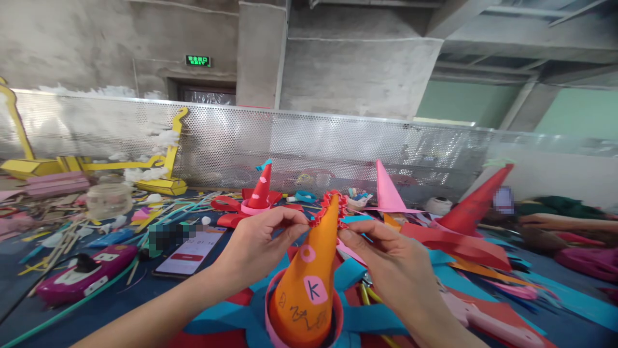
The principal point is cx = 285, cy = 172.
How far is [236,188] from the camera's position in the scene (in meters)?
0.73

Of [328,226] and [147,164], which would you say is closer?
[328,226]

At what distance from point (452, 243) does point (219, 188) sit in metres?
0.84

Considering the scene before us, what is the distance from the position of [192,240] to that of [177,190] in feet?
1.22

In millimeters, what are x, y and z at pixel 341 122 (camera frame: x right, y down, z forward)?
(229, -270, 621)

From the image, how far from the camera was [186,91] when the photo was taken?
208.4 cm

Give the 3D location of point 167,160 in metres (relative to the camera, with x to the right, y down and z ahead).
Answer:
(-0.500, -0.071, 0.644)

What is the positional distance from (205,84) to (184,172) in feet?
5.97

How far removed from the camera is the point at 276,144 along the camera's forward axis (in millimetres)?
683

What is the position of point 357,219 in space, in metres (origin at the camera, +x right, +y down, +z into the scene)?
(0.259, 0.224, 0.551)

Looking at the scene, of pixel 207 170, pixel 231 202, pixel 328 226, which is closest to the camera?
pixel 328 226

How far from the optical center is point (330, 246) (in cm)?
17.8

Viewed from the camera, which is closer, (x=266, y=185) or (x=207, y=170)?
(x=266, y=185)

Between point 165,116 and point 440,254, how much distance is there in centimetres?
108.1

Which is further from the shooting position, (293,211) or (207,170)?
(207,170)

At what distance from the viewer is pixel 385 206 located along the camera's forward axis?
0.58 m

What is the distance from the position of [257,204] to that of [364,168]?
510 mm

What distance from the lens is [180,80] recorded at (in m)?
1.84

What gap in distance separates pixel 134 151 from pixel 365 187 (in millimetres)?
1094

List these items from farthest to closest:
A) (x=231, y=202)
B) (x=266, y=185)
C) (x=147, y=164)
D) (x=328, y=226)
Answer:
1. (x=147, y=164)
2. (x=231, y=202)
3. (x=266, y=185)
4. (x=328, y=226)

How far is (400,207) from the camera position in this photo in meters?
0.57

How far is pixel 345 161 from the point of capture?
0.68 m

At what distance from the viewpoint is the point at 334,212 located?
17.4 centimetres
